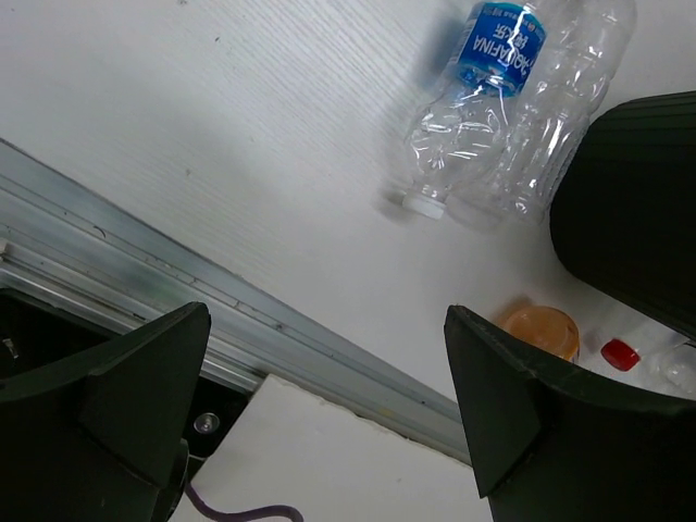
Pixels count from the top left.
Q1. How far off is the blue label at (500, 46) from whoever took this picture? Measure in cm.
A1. 27 centimeters

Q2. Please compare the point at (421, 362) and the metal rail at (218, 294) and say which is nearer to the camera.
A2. the metal rail at (218, 294)

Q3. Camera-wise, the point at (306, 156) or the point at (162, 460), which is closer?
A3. the point at (162, 460)

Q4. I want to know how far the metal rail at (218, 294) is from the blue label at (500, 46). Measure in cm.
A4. 26 centimeters

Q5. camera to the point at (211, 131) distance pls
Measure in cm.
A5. 29 centimeters

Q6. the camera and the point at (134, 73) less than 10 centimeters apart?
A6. no

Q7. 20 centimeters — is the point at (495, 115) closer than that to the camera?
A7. no

